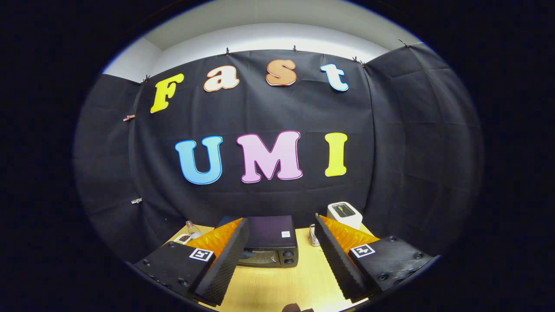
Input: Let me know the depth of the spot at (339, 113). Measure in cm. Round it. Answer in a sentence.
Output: The camera sees the spot at (339, 113) at a depth of 88 centimeters.
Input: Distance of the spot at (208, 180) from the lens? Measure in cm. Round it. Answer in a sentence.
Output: The spot at (208, 180) has a depth from the camera of 82 centimeters.
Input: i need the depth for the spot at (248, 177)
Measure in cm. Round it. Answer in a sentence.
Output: The spot at (248, 177) has a depth from the camera of 84 centimeters.
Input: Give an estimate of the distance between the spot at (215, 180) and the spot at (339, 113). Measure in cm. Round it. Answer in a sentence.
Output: As the crow flies, the spot at (215, 180) to the spot at (339, 113) is 98 centimeters.
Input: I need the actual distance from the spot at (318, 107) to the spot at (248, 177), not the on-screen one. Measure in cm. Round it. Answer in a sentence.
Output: As the crow flies, the spot at (318, 107) to the spot at (248, 177) is 69 centimeters.
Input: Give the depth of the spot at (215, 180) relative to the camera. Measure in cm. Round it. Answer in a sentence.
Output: The spot at (215, 180) appears at a camera distance of 83 centimeters.
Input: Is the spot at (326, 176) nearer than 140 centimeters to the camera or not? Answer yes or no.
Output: Yes
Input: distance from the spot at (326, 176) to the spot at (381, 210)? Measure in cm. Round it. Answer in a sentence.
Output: Measured point to point, the spot at (326, 176) and the spot at (381, 210) are 62 centimeters apart.
